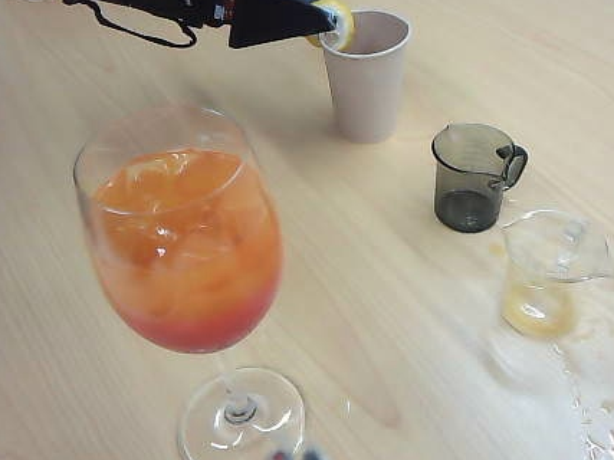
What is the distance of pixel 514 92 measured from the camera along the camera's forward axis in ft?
1.969

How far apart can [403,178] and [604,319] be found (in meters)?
0.190

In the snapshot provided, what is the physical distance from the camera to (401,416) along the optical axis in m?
0.382

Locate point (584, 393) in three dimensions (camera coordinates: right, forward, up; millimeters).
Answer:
(164, 379, -97)

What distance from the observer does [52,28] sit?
0.758 meters

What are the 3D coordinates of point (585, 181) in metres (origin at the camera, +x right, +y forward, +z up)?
(0.223, 0.507, 0.038)

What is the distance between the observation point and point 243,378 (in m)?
0.409

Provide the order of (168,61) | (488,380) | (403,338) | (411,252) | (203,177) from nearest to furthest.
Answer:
(203,177), (488,380), (403,338), (411,252), (168,61)

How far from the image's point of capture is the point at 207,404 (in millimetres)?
398

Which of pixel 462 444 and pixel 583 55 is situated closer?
pixel 462 444

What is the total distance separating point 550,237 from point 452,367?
0.135 m

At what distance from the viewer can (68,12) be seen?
0.783 metres

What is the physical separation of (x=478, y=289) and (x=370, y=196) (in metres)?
0.122

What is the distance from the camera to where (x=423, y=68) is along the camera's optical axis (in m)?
0.643

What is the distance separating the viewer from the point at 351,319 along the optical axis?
0.434m

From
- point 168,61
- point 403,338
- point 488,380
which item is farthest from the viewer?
point 168,61

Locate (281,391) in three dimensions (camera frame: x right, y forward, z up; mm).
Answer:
(-15, 400, -97)

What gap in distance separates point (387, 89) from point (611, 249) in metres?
0.211

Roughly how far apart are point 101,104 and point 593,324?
1.568 ft

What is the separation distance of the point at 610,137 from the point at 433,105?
0.157 metres

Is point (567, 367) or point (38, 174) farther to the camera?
point (38, 174)

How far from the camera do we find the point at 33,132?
61.4 cm

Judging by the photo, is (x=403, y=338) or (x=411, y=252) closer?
(x=403, y=338)
